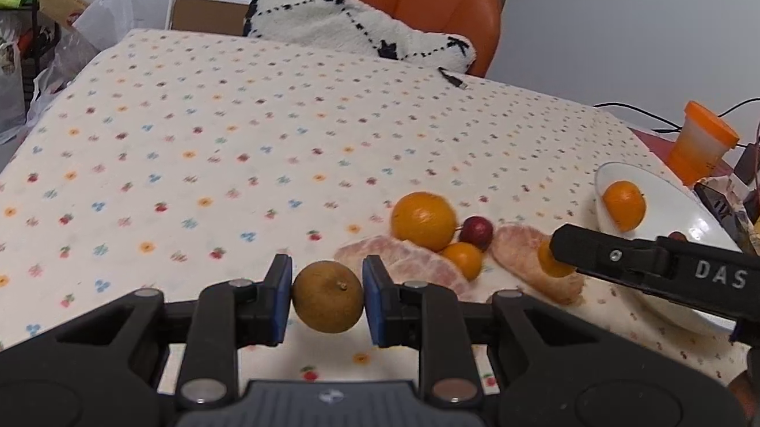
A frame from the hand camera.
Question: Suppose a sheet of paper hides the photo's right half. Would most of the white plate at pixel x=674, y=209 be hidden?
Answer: yes

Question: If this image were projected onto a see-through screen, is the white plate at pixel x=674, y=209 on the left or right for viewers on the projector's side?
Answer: right

